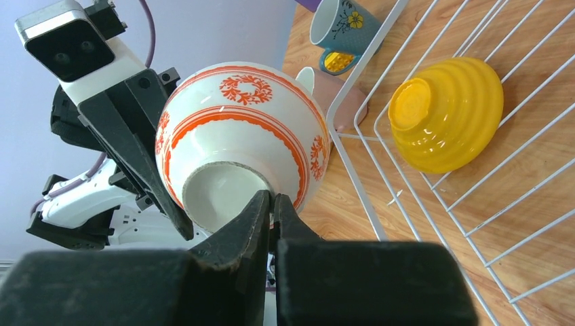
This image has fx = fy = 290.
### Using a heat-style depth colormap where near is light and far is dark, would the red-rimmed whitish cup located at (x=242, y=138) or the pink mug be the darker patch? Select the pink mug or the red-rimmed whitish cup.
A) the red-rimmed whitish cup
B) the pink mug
B

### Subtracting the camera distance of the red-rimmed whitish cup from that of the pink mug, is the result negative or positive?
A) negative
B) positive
B

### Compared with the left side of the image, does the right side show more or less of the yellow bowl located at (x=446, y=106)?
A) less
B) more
B

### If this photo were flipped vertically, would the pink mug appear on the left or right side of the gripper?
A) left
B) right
B

